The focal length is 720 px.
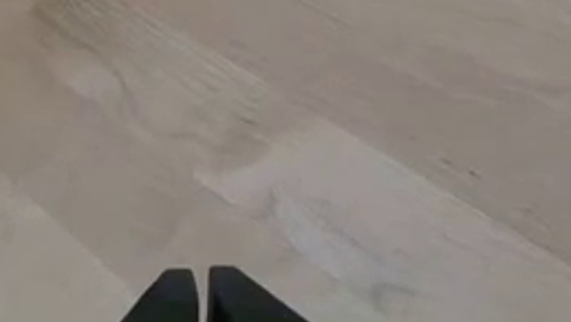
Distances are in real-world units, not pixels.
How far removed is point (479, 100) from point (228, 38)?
9.7 cm

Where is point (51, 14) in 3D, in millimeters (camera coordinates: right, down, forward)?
(-107, -68, 312)

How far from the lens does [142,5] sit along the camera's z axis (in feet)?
1.004

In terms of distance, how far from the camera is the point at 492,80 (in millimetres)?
271

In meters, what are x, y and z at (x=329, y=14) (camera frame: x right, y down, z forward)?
(0.015, -0.058, 0.291)

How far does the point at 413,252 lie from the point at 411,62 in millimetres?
71

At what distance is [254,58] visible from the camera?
288mm

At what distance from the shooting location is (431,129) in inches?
10.51

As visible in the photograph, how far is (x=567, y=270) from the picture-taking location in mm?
244

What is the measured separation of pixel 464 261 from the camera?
0.249 m

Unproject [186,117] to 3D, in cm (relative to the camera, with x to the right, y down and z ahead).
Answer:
(-4.0, -1.7, 28.2)

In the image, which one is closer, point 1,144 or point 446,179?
point 446,179

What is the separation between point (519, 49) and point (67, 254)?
0.594ft

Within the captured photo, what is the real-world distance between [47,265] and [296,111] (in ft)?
0.372

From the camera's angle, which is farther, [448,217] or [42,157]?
[42,157]

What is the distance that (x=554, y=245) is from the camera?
9.73 inches

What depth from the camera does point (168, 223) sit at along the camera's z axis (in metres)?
0.267

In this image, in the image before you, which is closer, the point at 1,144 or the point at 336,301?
the point at 336,301

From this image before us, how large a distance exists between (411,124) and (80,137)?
5.07 inches

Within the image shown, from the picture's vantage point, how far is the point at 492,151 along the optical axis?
261 millimetres

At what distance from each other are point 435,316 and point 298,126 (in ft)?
0.269
